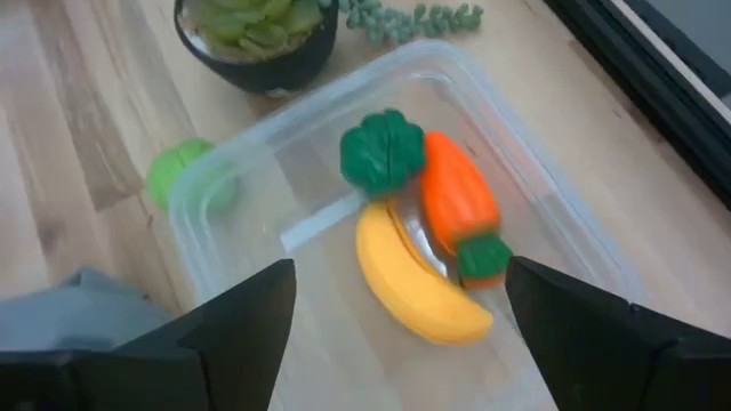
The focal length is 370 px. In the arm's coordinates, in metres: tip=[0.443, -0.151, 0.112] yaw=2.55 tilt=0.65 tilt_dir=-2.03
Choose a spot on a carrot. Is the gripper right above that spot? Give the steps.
Carrot: at (457, 199)
Going straight down, the gripper lands at: (403, 290)
Offset right in the image ~ 0.030 m
Offset up in the image ~ 0.048 m
Image right, in the arm's axes = (cos(yaw), sin(yaw)) = (cos(2.55), sin(2.55)) = (-0.830, 0.558)
Image up, in the arm's axes = (-sin(yaw), cos(yaw)) = (-0.558, -0.830)
Move = offset right * image right + offset up * image up = 0.030 * (-0.830, 0.558) + 0.048 * (-0.558, -0.830) = (-0.052, -0.023) m
New position = tip + move = (0.443, -0.151) + (-0.052, -0.023) = (0.391, -0.174) m
Length of the move = sqrt((-0.052)**2 + (-0.023)**2) = 0.057 m
Lined up (within 0.02 m)? 0.057 >= 0.02, so no
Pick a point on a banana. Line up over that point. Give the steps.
Banana: at (414, 287)
Going straight down, the gripper lands at: (403, 290)
Offset right in the image ~ 0.005 m
Offset up in the image ~ 0.001 m
Image right, in the arm's axes = (cos(yaw), sin(yaw)) = (cos(2.55), sin(2.55)) = (-0.830, 0.558)
Image up, in the arm's axes = (-sin(yaw), cos(yaw)) = (-0.558, -0.830)
Move = offset right * image right + offset up * image up = 0.005 * (-0.830, 0.558) + 0.001 * (-0.558, -0.830) = (-0.005, 0.002) m
New position = tip + move = (0.443, -0.151) + (-0.005, 0.002) = (0.438, -0.149) m
Length of the move = sqrt((-0.005)**2 + 0.002**2) = 0.005 m
Already lined up (within 0.02 m)? 0.005 < 0.02, so yes
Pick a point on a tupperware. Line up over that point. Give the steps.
Tupperware: at (548, 244)
Going straight down, the gripper lands at: (403, 290)
Offset right in the image ~ 0.089 m
Offset up in the image ~ 0.029 m
Image right, in the arm's axes = (cos(yaw), sin(yaw)) = (cos(2.55), sin(2.55)) = (-0.830, 0.558)
Image up, in the arm's axes = (-sin(yaw), cos(yaw)) = (-0.558, -0.830)
Move = offset right * image right + offset up * image up = 0.089 * (-0.830, 0.558) + 0.029 * (-0.558, -0.830) = (-0.090, 0.026) m
New position = tip + move = (0.443, -0.151) + (-0.090, 0.026) = (0.353, -0.125) m
Length of the move = sqrt((-0.090)**2 + 0.026**2) = 0.094 m
Already lined up (within 0.02 m)? 0.094 >= 0.02, so no
